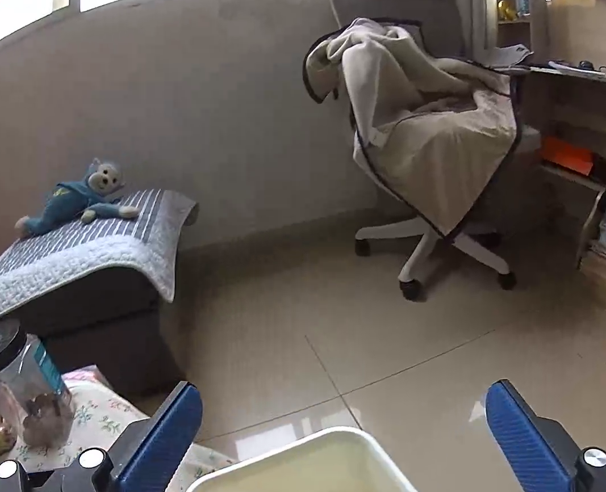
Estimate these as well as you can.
For the log: distance between the surface at <379, 297> and the surface at <414, 177>? (in inches)
15.9in
By what amount is the surface at <379, 297> deeper than the surface at <493, 370>? (in inches)
12.8in
Camera distance of the surface at <414, 177>? (in inches)
29.8in
depth of the surface at <316, 305>
(in inches)
39.9in
What distance separates the surface at <531, 269> from the camera? (in inches)
41.0in
which of the surface at <543, 379> and the surface at <412, 473> does the camera see from farther away
the surface at <543, 379>
Checking: how far is the surface at <316, 305> from the surface at <543, 379>? (in inches)
25.8in
